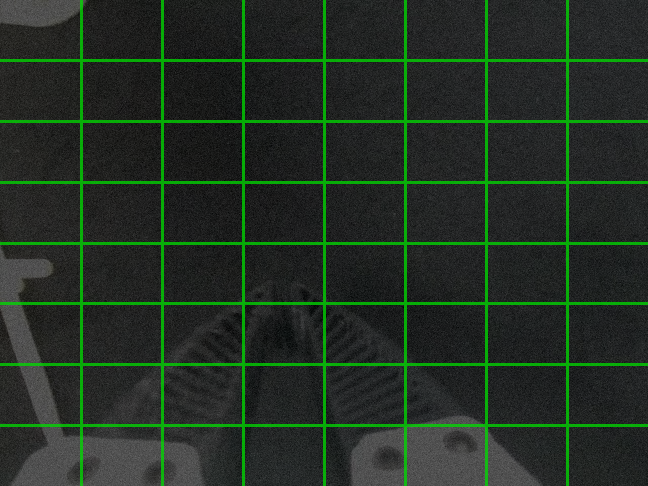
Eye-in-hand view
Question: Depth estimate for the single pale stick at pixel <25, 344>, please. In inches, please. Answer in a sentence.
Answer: Looking through the camera, the single pale stick at pixel <25, 344> is about 6.1 inches away.

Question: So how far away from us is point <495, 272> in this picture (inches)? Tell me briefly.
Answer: From the lens, point <495, 272> is about 6.8 inches away.

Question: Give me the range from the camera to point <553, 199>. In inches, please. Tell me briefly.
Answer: Point <553, 199> has a depth from the camera of 7.2 inches.

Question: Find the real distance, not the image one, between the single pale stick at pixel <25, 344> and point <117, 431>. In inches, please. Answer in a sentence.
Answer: The single pale stick at pixel <25, 344> and point <117, 431> sit about 3.7 inches from each other.

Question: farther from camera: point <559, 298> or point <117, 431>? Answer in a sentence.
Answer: Of point <559, 298> and point <117, 431>, the camera is farther from point <559, 298>.

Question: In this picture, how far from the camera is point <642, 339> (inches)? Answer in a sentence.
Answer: As far as I can tell, point <642, 339> is 6.5 inches from the camera.

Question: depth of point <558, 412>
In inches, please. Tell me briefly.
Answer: The distance from the camera to point <558, 412> is 6.2 inches.

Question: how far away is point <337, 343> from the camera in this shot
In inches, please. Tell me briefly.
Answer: Point <337, 343> appears at a camera distance of 4.2 inches.

